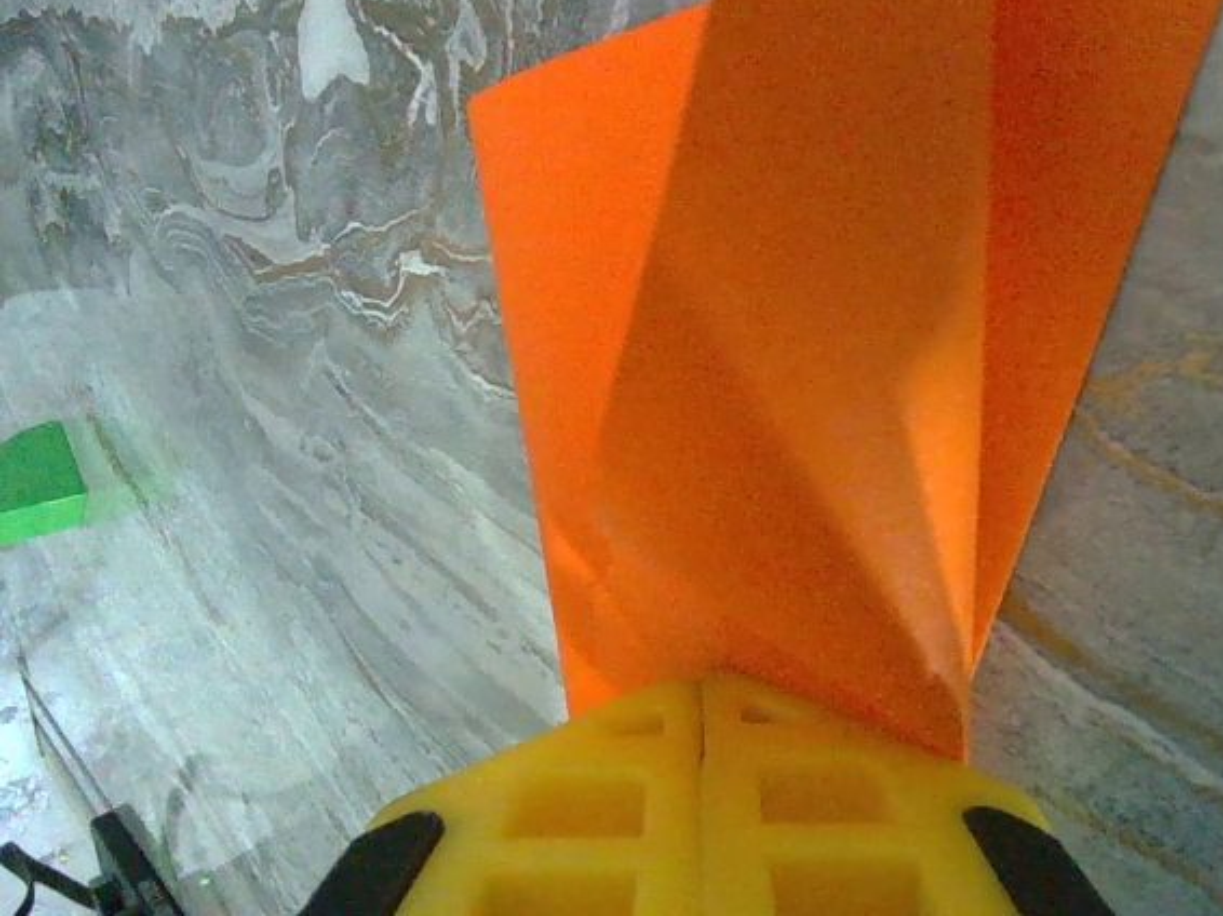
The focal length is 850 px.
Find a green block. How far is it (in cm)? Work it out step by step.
Pixel: (39, 478)
Edge pixels: (20, 433), (47, 533)
Size in pixels = sqrt((47 - 20)^2 + (533 - 433)^2) = 104 px
Physical size ≈ 3.8 cm
Depth = focal length * physical size / size in pixels = 850 * 3.8 / 104 = 31.1 cm
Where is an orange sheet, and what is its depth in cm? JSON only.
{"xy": [794, 409], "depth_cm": 7.3}
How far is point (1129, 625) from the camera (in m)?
0.062
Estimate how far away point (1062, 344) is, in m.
0.060
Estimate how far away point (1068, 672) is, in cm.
6.6
